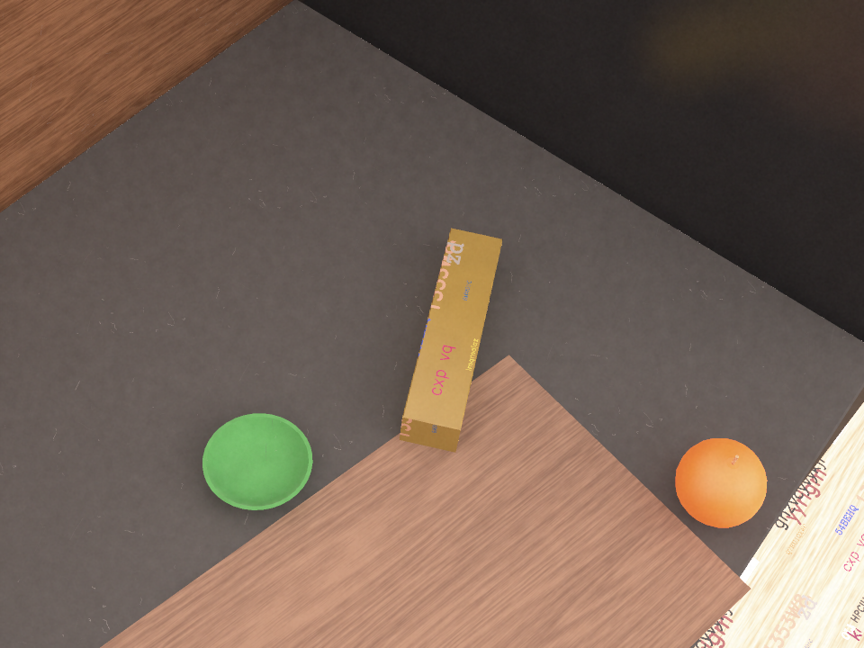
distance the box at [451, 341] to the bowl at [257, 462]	177 millimeters
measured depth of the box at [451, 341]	921 millimeters
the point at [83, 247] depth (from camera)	988 millimeters
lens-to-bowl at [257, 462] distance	882 millimeters
